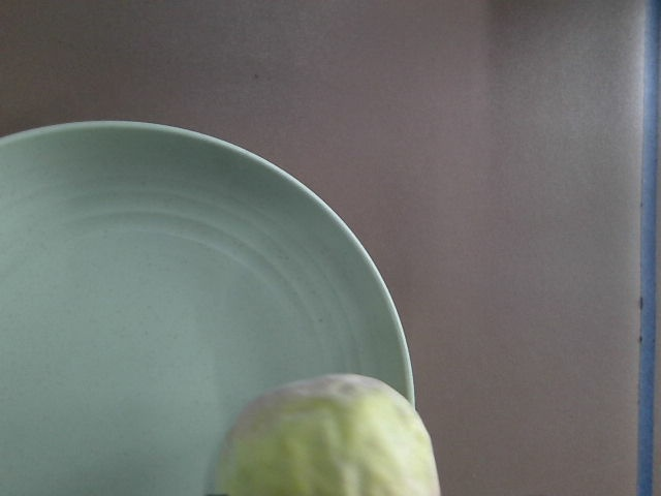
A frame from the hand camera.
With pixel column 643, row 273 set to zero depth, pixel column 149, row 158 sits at -7.7 cm.
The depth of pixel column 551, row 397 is 24.7 cm.
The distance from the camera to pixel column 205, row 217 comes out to 20.5 cm.
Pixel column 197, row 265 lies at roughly 20.5 cm from the camera.
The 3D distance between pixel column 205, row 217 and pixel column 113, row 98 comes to 6.8 cm.
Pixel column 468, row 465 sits 23.4 cm from the camera.
